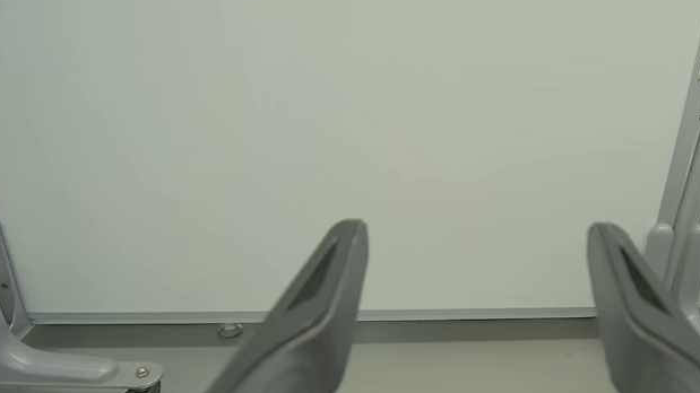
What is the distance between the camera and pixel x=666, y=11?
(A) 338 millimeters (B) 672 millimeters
B

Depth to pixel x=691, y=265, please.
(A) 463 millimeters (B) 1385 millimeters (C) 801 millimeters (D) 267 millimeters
C

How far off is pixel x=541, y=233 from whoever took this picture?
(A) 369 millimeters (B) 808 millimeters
B

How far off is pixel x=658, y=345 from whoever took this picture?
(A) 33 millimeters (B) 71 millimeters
B

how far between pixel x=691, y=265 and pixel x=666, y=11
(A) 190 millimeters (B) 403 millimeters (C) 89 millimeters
B

